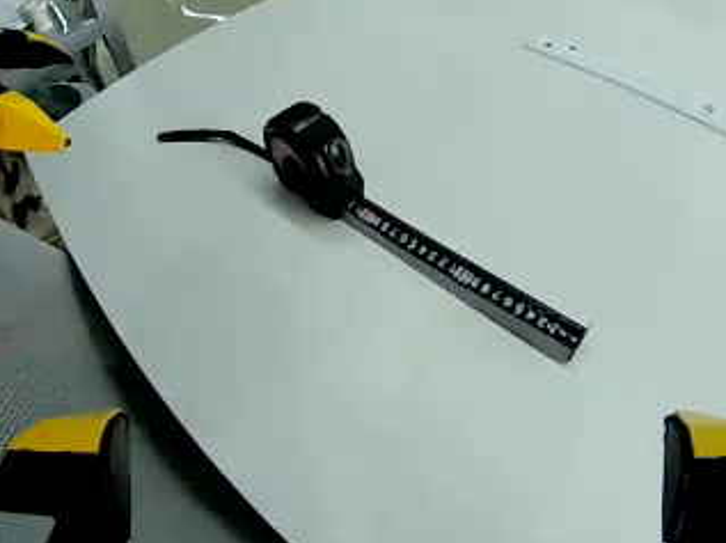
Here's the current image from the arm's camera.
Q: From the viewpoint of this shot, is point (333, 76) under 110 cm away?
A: Yes
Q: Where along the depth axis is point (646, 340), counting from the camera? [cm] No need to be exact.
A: About 32 cm.
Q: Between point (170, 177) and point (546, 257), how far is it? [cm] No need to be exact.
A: That's roughly 37 cm.
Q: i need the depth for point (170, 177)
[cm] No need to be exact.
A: Roughly 48 cm.
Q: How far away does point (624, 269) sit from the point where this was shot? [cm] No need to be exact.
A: Maybe 35 cm.
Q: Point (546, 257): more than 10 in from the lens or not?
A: Yes
